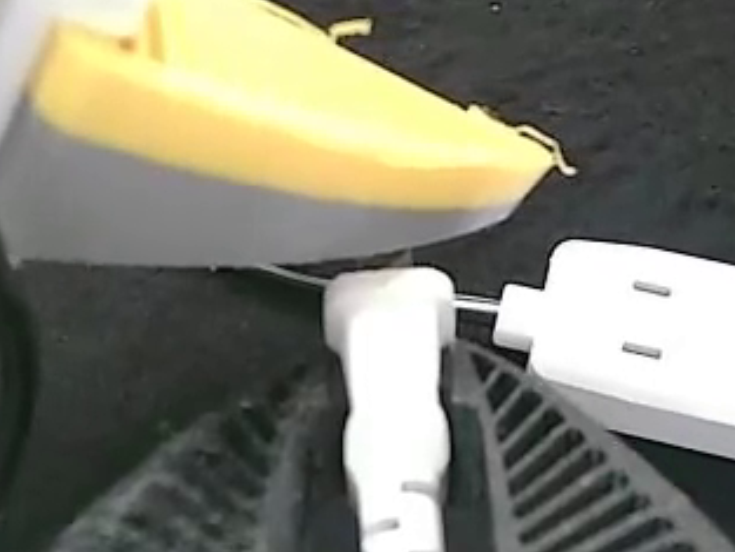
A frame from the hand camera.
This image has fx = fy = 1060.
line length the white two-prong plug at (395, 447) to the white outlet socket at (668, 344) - 3.2 inches
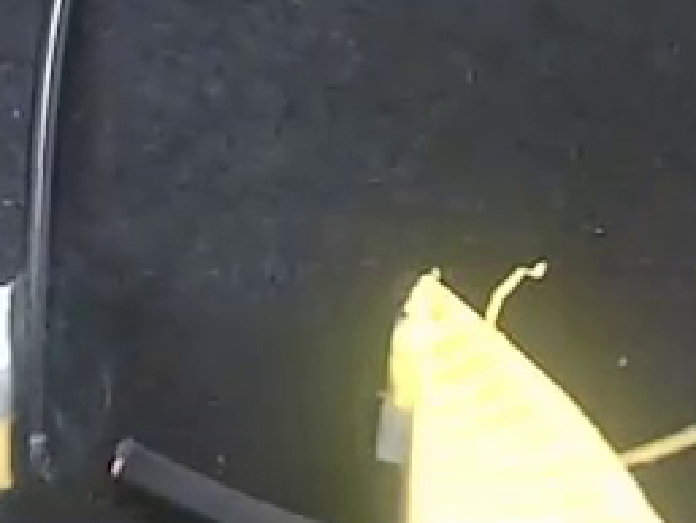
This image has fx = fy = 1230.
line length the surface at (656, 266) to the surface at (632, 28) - 1.3 inches
